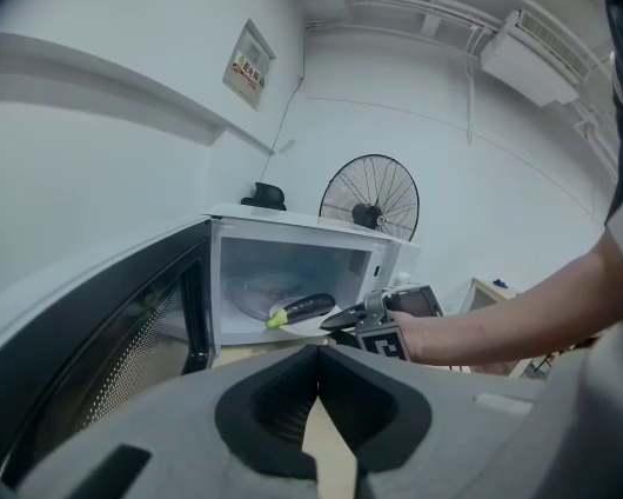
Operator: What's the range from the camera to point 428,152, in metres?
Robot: 1.37 metres
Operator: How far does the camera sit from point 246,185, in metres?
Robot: 1.41 metres
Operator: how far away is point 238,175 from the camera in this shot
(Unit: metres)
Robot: 1.29 metres
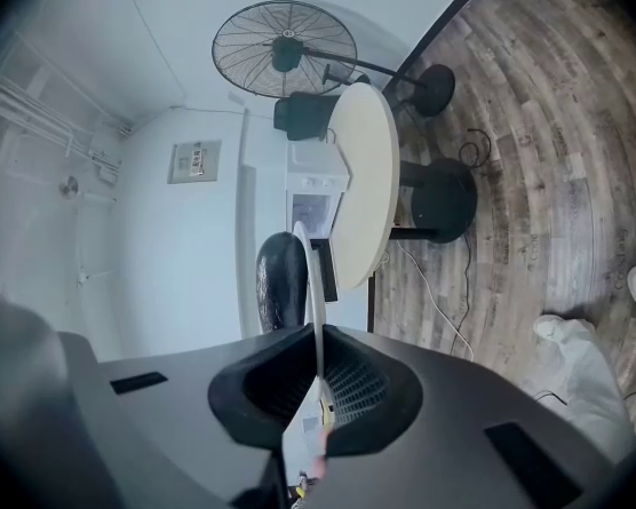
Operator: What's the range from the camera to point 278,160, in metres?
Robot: 1.61 metres
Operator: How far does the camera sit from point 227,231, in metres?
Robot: 1.50 metres
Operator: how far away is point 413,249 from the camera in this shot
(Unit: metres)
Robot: 1.31 metres
